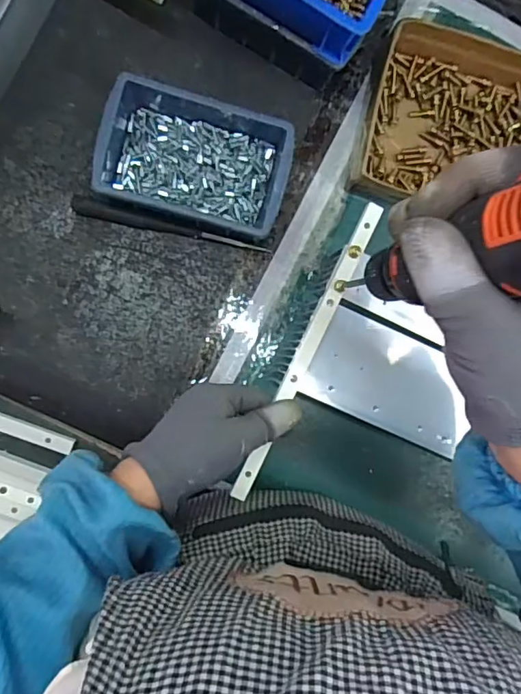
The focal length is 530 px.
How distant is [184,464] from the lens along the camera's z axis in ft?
1.131

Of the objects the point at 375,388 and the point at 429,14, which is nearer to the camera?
the point at 375,388

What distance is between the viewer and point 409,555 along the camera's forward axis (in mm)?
395

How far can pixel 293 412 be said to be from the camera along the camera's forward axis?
39.4 centimetres

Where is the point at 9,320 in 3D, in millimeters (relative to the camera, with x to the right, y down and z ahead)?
(-210, -23, 444)

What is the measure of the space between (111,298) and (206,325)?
8.5 centimetres

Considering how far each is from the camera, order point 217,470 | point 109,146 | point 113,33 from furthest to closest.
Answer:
point 113,33
point 109,146
point 217,470

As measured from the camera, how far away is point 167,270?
461 mm

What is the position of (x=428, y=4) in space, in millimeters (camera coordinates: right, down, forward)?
(154, -314, 485)

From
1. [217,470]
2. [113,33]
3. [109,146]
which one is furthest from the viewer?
[113,33]

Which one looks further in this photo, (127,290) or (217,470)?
(127,290)

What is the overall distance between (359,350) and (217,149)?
20.4 cm

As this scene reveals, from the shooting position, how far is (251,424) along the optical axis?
372mm

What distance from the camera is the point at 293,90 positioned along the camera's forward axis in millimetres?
470

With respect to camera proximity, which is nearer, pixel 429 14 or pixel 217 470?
pixel 217 470

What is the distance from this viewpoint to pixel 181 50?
18.29 inches

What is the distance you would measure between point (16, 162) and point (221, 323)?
0.219 m

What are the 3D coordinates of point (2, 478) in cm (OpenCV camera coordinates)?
(-21.2, 10.8, 43.4)

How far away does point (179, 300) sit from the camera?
46.2 cm

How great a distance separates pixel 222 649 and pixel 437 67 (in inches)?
18.96

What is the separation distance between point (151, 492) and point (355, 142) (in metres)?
0.343

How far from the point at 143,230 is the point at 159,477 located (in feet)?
0.728

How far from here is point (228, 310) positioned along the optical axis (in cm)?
46.5
